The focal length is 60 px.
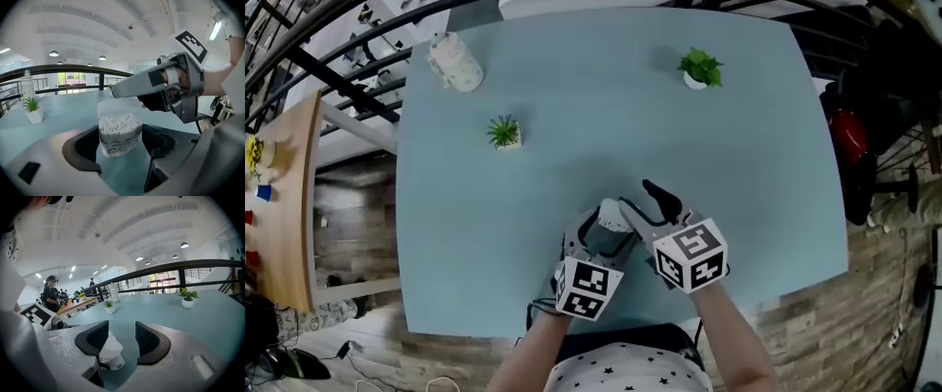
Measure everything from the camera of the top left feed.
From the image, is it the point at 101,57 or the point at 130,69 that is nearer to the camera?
the point at 101,57

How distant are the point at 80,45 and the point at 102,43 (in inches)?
63.90

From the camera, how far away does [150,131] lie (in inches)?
2.50

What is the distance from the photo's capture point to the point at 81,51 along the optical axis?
355.8 cm

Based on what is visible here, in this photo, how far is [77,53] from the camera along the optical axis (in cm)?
356.6

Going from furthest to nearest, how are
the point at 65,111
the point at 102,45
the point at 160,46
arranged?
the point at 102,45 > the point at 160,46 > the point at 65,111

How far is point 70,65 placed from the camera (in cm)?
42.2

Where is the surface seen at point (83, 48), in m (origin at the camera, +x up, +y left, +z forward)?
(3.615, 2.844, 3.270)

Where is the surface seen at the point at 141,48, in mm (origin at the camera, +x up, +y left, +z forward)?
(2945, -1122, 2953)

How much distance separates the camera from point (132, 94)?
0.280ft

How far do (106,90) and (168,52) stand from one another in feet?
11.443

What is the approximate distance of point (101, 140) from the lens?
7.0 centimetres

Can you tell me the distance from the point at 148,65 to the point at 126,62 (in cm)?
184.0

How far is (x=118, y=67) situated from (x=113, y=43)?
6.162ft

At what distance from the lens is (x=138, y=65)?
15.588 feet

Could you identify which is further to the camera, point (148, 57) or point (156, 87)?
point (148, 57)

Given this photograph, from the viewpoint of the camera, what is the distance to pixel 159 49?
92.42 inches

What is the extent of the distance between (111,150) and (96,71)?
74.8cm

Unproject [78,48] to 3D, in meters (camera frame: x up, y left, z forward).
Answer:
(3.664, 3.219, 3.143)

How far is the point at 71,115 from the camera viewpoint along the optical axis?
18.5 centimetres

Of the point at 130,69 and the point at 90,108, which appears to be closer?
the point at 90,108

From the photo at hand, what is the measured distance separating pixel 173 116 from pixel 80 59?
6621mm

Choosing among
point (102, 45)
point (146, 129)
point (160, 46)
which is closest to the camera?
point (146, 129)
